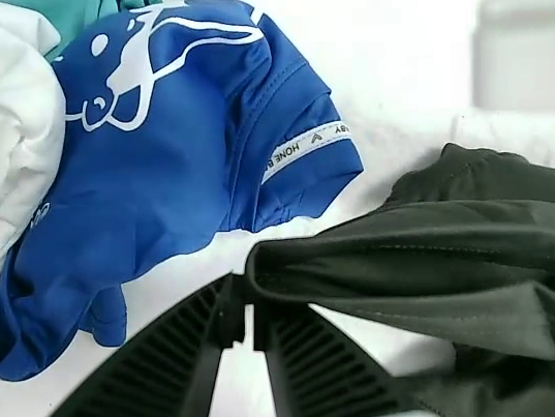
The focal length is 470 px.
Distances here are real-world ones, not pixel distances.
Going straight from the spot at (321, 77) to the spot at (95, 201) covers 13 centimetres.
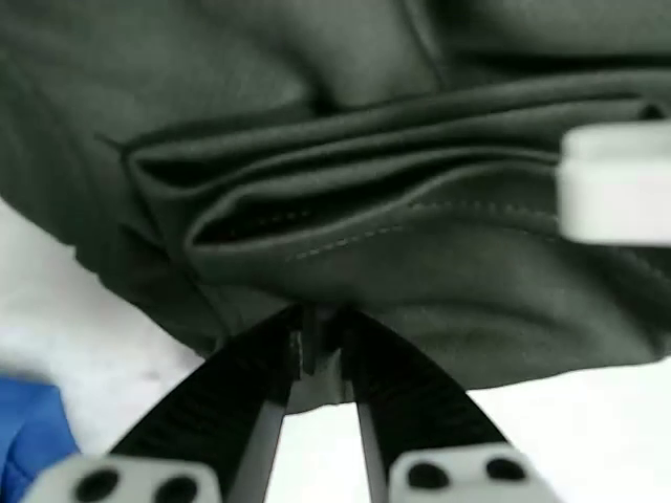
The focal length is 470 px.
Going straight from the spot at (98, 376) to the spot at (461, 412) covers 9 centimetres.
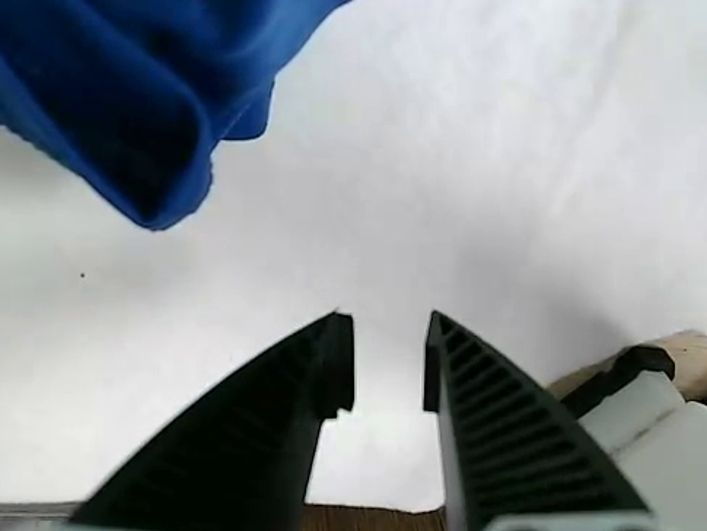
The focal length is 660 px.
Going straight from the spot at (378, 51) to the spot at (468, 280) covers 7 centimetres.
